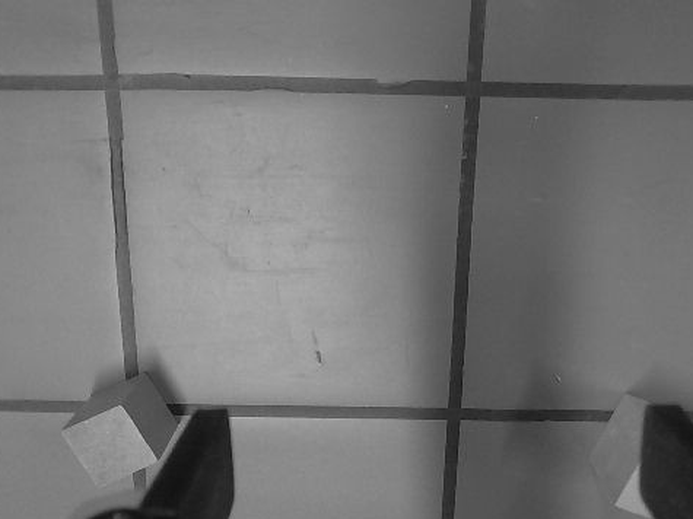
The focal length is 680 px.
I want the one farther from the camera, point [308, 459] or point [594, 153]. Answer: point [308, 459]
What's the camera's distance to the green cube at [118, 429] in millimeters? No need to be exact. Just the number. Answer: 468
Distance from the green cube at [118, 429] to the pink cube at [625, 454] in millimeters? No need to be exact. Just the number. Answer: 350
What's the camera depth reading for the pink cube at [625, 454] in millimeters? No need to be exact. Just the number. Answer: 473
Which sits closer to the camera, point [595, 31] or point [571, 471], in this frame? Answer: point [595, 31]
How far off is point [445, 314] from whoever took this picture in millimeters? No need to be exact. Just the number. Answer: 491
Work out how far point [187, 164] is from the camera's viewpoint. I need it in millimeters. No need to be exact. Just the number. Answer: 471
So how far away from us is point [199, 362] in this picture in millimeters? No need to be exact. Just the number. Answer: 510
